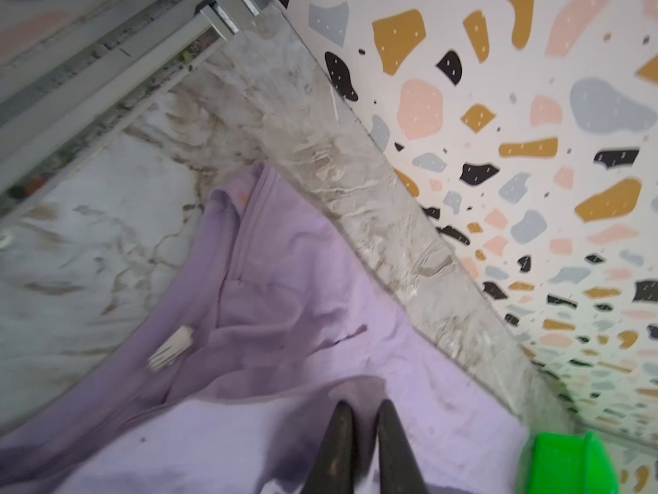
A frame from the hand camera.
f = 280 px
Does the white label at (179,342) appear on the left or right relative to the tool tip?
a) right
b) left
b
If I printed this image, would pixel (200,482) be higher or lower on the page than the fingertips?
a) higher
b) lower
b
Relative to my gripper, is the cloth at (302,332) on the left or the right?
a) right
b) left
b
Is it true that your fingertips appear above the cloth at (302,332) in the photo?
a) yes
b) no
b
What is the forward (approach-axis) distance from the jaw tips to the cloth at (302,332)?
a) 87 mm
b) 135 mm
b
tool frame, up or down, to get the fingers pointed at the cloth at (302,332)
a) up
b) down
b
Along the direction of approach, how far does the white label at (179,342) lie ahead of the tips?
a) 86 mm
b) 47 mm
a
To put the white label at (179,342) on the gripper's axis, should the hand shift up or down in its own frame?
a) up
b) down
b
